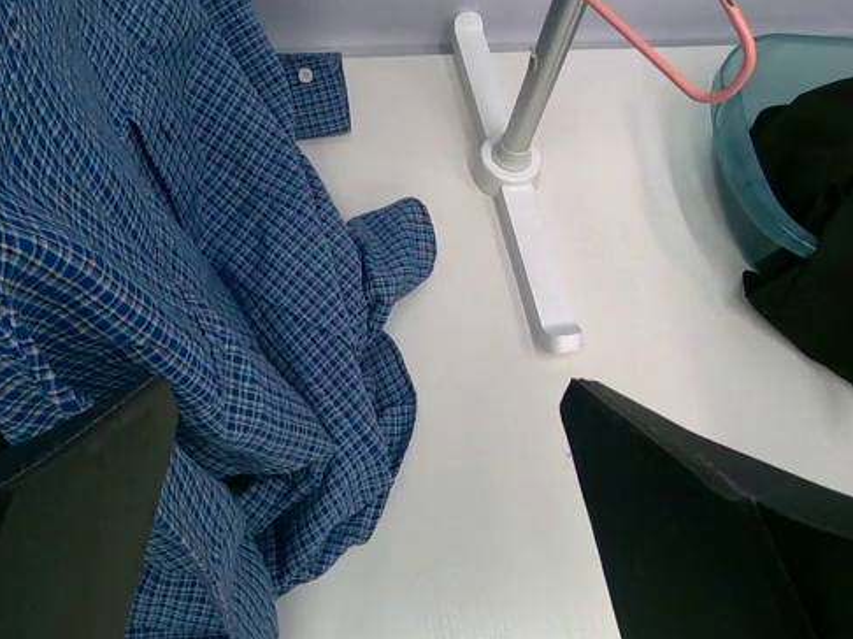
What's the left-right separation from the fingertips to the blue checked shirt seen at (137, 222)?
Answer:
Left: 9.6 centimeters
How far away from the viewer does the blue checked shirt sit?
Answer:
~27.3 centimeters
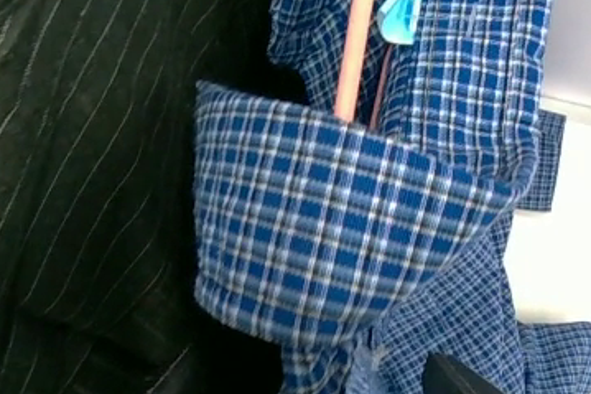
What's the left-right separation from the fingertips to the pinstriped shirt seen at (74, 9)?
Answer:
Left: 6.2 centimeters
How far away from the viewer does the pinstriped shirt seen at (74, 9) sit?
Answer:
~16.2 centimeters
